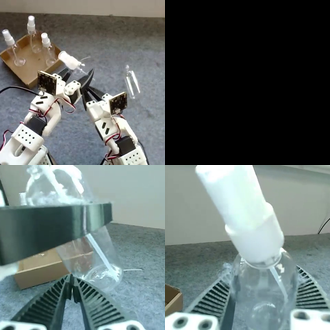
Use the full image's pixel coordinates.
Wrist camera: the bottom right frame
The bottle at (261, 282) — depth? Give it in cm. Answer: 9.5 centimeters
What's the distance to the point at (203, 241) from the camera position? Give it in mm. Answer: 480 millimeters
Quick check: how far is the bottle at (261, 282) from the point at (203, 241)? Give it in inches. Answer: 16.3 inches
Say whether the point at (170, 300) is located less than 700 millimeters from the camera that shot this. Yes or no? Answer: yes
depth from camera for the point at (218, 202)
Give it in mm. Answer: 71 millimeters
